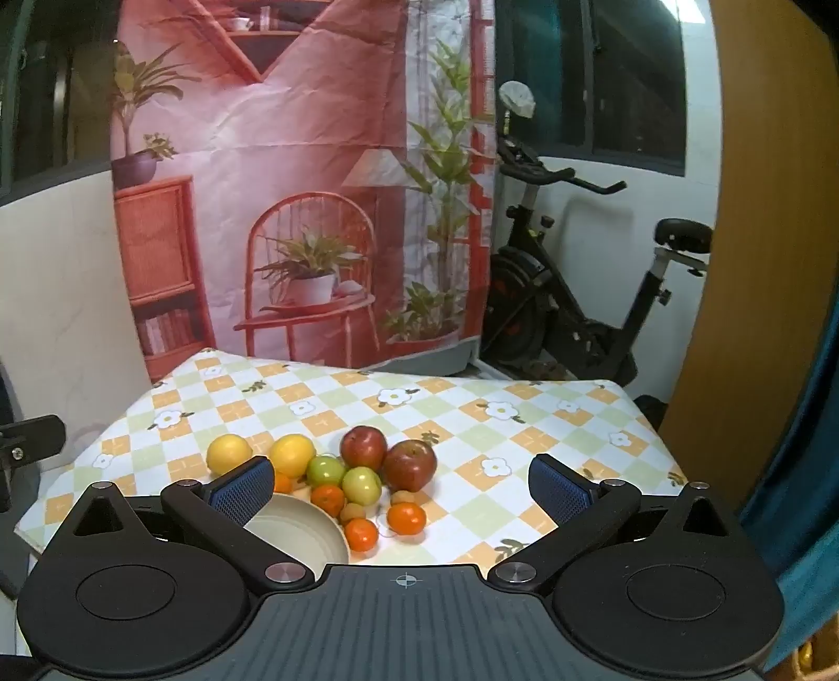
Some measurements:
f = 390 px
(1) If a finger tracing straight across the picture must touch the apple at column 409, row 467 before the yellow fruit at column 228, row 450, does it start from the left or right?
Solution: Right
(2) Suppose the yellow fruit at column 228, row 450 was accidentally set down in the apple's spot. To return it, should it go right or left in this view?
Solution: Left
